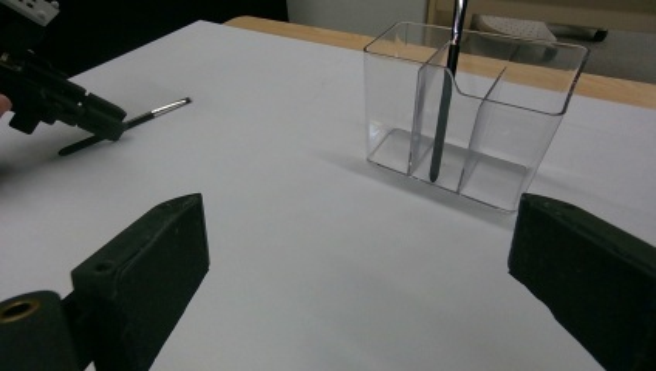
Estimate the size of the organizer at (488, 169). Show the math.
Real size ≈ 12.4 cm
Edge pixels: (365, 103), (555, 130)
Apparent size = √((555 − 365)² + (130 − 103)²) = 192 px
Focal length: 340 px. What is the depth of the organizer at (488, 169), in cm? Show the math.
Distance from the camera = focal length × real size / apparent size = 340 × 12.4 / 192 = 22.0 cm
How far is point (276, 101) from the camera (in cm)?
39.0
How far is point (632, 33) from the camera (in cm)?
169.4
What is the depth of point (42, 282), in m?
0.239
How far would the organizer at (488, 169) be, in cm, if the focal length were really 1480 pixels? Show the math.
Distance from the camera = focal length × real size / apparent size = 1480 × 12.4 / 192 = 95.6 cm
